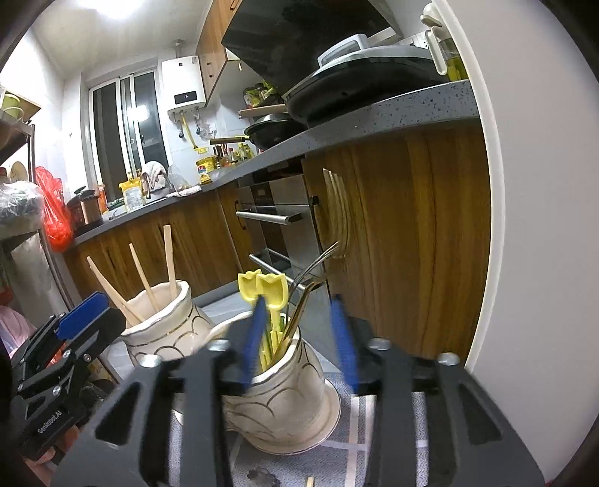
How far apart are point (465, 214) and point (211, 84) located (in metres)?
1.867

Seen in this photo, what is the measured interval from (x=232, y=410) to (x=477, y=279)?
1.047 ft

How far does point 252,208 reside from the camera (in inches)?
36.14

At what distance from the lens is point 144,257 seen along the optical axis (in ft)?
4.057

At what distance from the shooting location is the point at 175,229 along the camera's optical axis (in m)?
1.322

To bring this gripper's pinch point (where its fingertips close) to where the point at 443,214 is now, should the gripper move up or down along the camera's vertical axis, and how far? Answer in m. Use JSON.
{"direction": "up", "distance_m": 0.079}

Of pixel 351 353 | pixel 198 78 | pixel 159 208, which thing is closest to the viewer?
pixel 351 353

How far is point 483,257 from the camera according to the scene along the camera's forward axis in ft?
0.733

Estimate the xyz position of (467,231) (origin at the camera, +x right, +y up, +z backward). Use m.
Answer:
(0.220, 0.018, -0.238)

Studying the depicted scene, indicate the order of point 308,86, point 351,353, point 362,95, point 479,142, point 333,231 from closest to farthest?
point 351,353, point 479,142, point 362,95, point 308,86, point 333,231

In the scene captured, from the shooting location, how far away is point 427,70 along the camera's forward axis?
9.62 inches

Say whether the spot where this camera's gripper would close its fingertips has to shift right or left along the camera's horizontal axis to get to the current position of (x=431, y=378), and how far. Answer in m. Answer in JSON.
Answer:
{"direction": "right", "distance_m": 0.045}

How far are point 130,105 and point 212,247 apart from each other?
1675 millimetres

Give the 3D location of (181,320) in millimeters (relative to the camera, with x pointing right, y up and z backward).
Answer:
(-88, -56, -152)

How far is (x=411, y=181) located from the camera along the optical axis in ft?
0.951

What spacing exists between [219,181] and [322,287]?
843mm

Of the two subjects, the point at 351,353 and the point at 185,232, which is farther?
the point at 185,232

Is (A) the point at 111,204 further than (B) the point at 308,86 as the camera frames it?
Yes

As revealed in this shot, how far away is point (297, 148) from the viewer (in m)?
0.456

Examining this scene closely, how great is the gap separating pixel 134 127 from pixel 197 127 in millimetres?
651

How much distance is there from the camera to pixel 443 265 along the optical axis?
0.288 m

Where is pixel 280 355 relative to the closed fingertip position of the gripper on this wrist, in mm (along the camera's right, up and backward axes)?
(-11, -34, -6)

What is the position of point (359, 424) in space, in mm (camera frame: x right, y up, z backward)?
(59, -168, -162)

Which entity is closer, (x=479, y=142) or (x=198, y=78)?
(x=479, y=142)

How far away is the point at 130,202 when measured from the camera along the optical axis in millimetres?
1490

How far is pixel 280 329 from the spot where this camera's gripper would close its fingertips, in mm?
30

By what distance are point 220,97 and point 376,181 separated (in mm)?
1815
